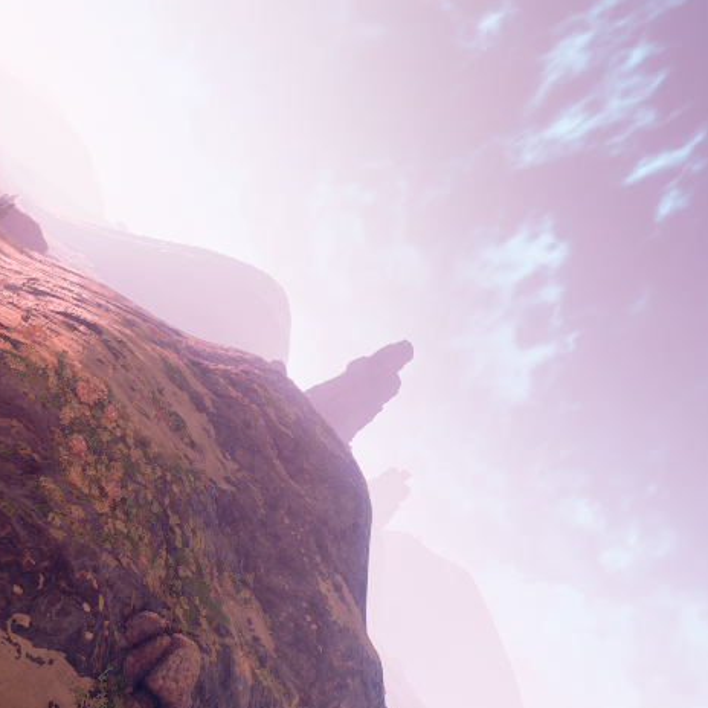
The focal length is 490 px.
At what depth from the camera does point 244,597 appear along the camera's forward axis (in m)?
35.8

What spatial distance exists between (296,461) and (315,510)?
653 cm

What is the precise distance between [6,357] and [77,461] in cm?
572

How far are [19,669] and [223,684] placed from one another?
523 inches

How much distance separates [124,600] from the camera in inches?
875

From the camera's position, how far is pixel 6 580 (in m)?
17.9

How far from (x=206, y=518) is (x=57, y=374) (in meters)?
15.2

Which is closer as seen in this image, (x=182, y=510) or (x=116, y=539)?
(x=116, y=539)

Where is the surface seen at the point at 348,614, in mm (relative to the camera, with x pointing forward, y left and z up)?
(47756, 646, -26923)

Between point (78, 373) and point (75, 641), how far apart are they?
1501 cm

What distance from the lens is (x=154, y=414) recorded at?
36.5 metres

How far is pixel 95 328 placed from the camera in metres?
37.4

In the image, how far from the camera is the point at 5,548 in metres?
18.3

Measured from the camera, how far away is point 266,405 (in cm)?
5878

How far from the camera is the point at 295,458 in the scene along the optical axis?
2233 inches

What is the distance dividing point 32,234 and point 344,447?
55234 millimetres

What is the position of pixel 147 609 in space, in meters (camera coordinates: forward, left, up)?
(23.50, 10.28, -12.77)

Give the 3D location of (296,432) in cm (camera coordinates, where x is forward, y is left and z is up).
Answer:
(6157, 731, -1033)

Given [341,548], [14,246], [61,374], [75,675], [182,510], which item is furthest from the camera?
[14,246]

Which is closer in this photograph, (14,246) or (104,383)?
(104,383)

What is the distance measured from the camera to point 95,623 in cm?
2020

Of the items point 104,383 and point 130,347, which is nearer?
point 104,383

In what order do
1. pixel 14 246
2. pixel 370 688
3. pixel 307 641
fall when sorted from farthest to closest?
pixel 14 246 → pixel 370 688 → pixel 307 641
